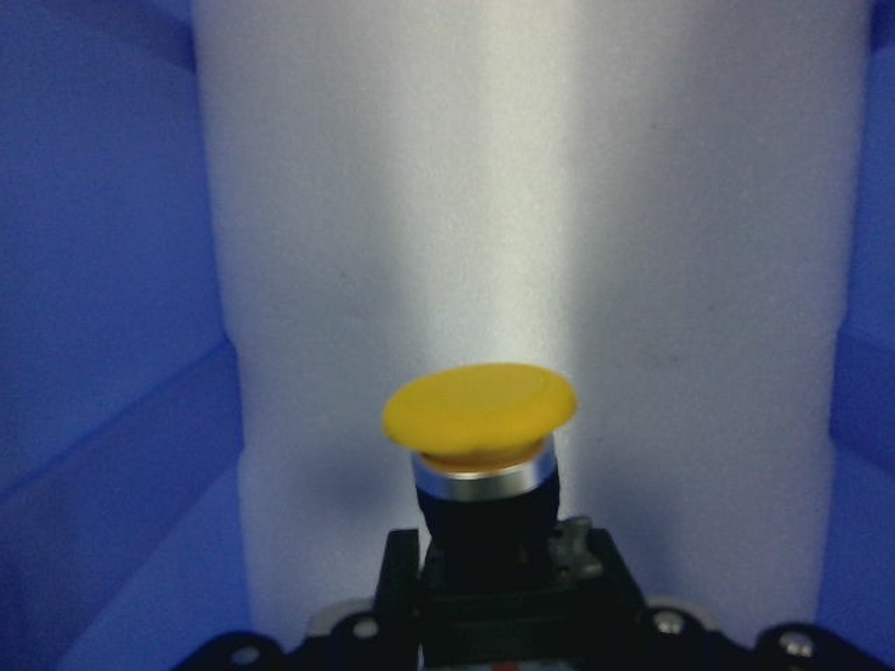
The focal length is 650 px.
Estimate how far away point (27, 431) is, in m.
0.115
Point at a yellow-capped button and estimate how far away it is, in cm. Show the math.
Position in the image: (483, 413)
Edge pixels: (383, 414), (572, 414)
Apparent span = 572 - 383 = 189 px
Real span ≈ 4.3 cm
Depth = focal length × real span / apparent span = 650 × 4.3 / 189 = 14.8 cm
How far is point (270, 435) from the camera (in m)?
0.199
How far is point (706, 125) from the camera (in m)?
0.175
